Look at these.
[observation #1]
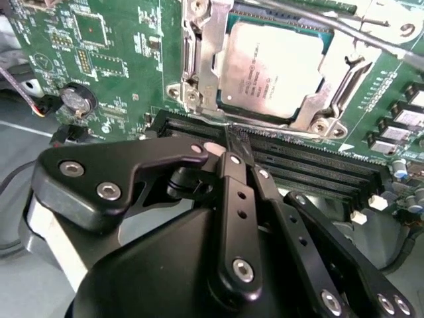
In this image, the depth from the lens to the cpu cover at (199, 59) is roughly 125 mm.
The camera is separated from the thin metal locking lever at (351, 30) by 99 mm.
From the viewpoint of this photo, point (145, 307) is 52 mm away.
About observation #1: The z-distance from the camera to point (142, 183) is 95 mm.
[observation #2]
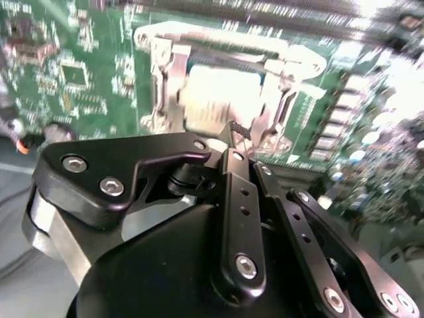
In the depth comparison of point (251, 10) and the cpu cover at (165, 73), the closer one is point (251, 10).
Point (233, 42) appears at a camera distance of 134 mm.
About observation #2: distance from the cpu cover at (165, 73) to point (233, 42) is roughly 40 mm
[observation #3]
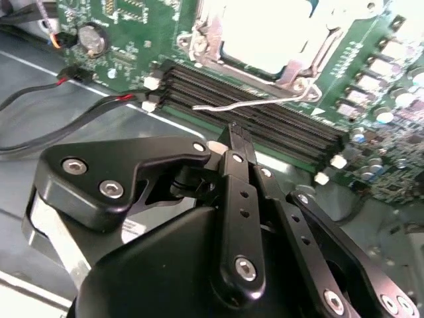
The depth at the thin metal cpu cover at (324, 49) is 150 mm.
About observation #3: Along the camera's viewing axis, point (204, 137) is 215 mm out.
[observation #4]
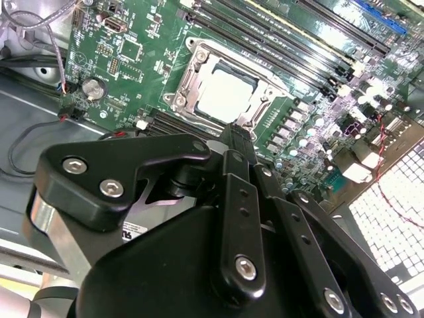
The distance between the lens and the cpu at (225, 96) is 237 mm.
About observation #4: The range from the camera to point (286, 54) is 220 mm.
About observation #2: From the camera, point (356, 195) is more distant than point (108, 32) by 53 mm.
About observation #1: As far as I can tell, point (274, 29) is 104 mm from the camera.
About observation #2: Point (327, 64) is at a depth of 137 mm.
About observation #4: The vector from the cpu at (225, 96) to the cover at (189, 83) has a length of 35 mm.
